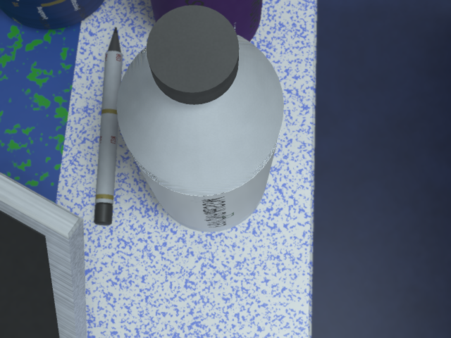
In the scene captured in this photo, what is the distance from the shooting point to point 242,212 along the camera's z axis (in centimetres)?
38.8

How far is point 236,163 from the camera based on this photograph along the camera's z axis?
28.1cm

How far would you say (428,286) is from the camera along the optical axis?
122.7 centimetres

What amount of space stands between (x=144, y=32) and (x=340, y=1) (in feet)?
3.12

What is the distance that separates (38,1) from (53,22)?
0.099 ft

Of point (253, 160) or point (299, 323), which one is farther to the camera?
point (299, 323)

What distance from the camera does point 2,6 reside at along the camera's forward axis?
1.415 feet

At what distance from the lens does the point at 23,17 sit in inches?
17.03

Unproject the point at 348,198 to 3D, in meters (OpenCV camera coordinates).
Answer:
(0.213, 0.052, 1.259)

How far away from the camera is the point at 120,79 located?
0.44m

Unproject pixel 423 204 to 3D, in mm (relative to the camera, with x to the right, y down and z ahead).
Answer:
(342, 61, 1256)

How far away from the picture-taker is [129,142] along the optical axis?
11.37 inches

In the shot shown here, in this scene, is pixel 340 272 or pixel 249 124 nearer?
pixel 249 124

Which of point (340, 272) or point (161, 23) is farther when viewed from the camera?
point (340, 272)

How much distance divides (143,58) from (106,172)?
0.495 ft

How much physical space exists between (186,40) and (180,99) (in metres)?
0.02

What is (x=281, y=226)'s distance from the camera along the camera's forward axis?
426 mm
